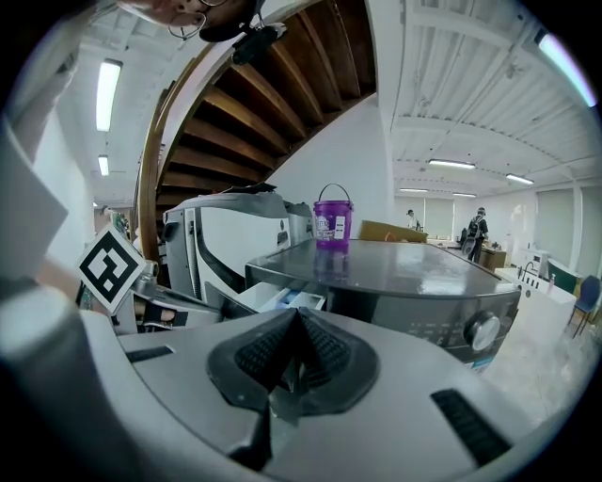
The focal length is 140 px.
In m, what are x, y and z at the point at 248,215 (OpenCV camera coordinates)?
(-0.211, -0.092, 0.540)

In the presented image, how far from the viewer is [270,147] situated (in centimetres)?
145.8

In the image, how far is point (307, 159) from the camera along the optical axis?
161.8cm

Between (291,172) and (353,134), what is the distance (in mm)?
894

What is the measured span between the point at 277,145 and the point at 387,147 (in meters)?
1.29

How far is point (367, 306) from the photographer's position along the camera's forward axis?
19.7 centimetres

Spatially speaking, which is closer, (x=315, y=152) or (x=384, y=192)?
(x=384, y=192)

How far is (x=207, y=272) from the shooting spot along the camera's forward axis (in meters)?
0.54

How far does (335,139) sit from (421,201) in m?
5.24

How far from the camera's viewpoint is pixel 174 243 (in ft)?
1.90

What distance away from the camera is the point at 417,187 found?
12.703ft

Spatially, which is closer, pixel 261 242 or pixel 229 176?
pixel 261 242

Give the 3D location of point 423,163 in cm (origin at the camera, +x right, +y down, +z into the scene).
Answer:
(325.4, -200.2, 282.7)

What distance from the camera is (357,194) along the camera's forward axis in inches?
59.83

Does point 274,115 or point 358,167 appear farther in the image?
point 358,167

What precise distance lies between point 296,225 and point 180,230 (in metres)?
0.88

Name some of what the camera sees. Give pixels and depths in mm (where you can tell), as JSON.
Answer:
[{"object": "purple detergent bucket", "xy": [332, 217], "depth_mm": 516}, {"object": "drawer", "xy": [275, 299]}]

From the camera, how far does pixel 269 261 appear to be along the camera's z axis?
1.116ft
